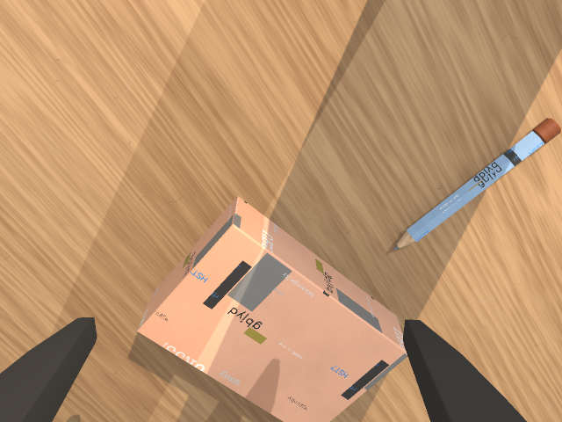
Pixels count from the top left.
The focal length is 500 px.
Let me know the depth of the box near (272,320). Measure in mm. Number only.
247
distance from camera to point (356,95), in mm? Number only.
237
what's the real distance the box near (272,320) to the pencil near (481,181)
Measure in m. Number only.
0.124
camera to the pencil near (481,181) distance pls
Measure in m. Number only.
0.247
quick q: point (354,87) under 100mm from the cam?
No
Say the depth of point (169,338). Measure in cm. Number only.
25.1
